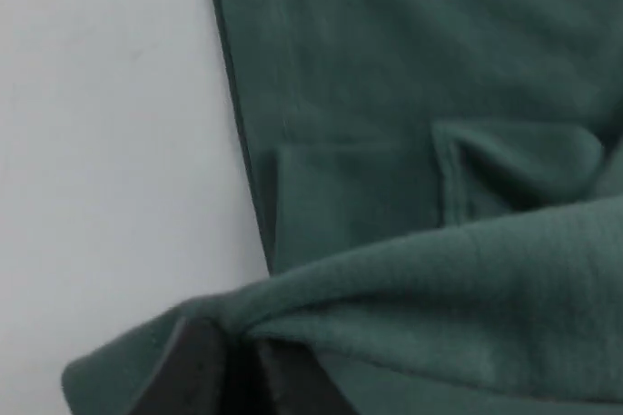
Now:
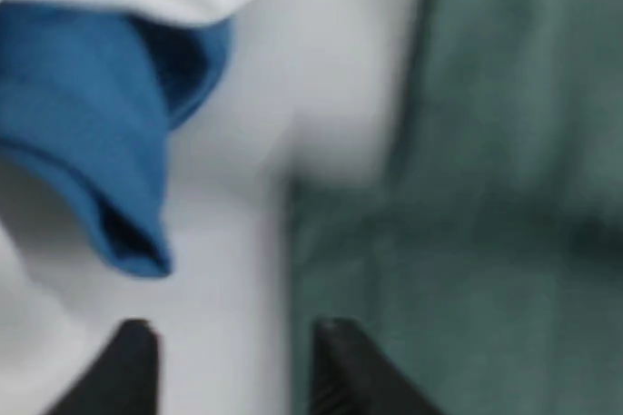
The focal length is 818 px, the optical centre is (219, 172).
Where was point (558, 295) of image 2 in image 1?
out of view
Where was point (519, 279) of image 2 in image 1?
out of view
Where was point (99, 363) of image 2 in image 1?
on the gripper
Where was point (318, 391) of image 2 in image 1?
on the gripper
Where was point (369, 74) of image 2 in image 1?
out of view
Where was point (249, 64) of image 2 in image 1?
out of view
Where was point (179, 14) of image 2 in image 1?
out of view
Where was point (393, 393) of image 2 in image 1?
on the gripper
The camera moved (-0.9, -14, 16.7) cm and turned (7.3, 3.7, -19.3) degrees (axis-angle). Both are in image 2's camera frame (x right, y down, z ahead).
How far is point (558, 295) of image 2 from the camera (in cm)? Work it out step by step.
Match in image 1: out of view, so can't triangulate
Depth by eye ≈ 16.3 cm
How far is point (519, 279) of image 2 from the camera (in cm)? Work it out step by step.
Match in image 1: out of view, so can't triangulate
Depth by eye ≈ 16.5 cm
